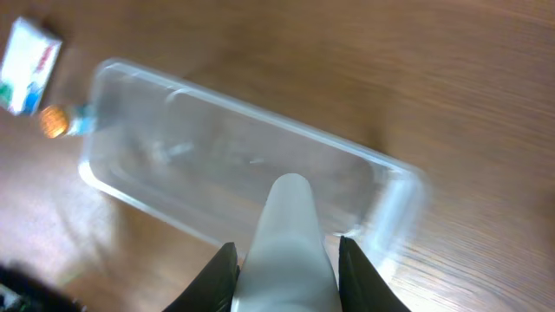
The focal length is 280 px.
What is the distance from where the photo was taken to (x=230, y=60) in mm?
343

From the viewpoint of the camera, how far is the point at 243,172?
35.9 centimetres

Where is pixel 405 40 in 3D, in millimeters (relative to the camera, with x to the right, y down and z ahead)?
(135, -119, 290)

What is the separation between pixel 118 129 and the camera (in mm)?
401

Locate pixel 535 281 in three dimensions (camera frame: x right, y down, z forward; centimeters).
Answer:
(27.0, 13.1, 29.0)

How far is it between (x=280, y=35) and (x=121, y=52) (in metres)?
0.224

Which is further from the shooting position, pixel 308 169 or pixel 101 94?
pixel 101 94

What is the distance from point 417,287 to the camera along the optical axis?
0.322m

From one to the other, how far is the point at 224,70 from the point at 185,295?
316mm

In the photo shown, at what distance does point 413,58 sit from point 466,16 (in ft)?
0.194

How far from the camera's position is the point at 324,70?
0.315 metres

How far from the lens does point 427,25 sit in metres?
0.283

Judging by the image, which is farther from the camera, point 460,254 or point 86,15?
point 86,15

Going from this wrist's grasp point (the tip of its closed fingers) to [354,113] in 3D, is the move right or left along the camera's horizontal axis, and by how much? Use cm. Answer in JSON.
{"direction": "right", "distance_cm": 8.9}

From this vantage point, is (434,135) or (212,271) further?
(434,135)

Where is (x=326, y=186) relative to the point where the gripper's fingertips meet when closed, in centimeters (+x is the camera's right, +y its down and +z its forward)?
(6.1, 0.3, 23.8)

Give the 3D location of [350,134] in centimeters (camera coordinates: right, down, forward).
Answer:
(8.6, -2.3, 31.8)

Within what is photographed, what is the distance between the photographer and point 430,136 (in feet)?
0.973

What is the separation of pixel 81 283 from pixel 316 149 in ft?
1.494

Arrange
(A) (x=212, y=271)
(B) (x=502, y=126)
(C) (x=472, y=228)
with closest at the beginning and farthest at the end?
(A) (x=212, y=271), (B) (x=502, y=126), (C) (x=472, y=228)

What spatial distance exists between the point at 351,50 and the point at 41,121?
0.475 m

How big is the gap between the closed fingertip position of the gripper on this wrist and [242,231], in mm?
288

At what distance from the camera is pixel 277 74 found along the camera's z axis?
1.082 feet

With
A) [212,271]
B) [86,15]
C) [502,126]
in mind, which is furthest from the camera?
[86,15]

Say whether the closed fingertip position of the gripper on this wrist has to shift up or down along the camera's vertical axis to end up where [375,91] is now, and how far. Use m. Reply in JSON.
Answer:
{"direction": "up", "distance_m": 0.104}

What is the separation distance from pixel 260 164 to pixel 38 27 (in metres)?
0.391

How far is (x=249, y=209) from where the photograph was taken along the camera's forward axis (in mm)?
365
